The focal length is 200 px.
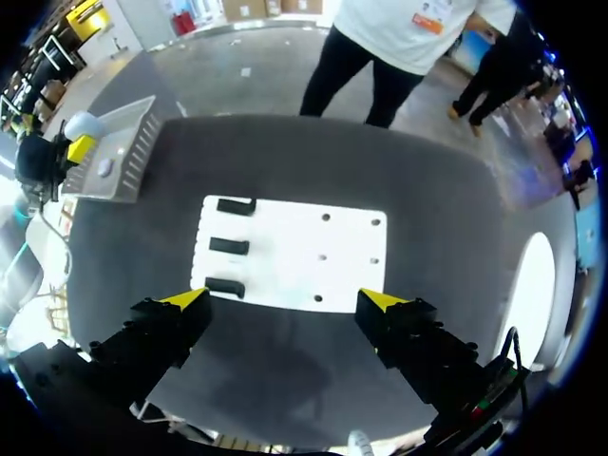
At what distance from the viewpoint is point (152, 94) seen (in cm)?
75.4

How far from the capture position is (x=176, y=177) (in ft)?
1.07

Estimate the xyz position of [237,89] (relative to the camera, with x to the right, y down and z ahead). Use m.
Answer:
(-0.441, -1.053, 1.311)

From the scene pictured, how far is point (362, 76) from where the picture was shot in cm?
132.1

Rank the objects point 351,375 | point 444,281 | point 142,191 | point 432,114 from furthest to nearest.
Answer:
1. point 432,114
2. point 142,191
3. point 444,281
4. point 351,375

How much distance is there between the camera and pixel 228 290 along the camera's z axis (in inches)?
10.27

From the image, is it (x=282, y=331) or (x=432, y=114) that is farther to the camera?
(x=432, y=114)

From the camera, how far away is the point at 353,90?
1.27 metres

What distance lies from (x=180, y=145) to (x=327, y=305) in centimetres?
39.6

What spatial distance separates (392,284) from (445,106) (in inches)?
74.64

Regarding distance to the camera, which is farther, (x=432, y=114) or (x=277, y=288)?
(x=432, y=114)

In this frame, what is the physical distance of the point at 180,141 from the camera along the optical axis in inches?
13.61

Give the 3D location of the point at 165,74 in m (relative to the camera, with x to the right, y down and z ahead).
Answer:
(-1.440, -1.678, 1.476)

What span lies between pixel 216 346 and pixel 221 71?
2020mm

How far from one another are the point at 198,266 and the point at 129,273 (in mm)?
171

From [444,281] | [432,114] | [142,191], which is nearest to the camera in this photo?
[444,281]

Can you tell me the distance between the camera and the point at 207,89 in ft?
4.38

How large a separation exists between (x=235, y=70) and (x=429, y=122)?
1708 millimetres

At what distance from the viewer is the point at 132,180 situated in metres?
0.30

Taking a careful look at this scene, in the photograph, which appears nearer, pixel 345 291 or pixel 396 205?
pixel 345 291

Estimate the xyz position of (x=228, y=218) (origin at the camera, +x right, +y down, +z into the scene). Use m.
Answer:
(-0.099, -0.006, 0.301)

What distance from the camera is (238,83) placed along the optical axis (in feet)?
4.37

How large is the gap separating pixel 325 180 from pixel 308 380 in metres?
0.33
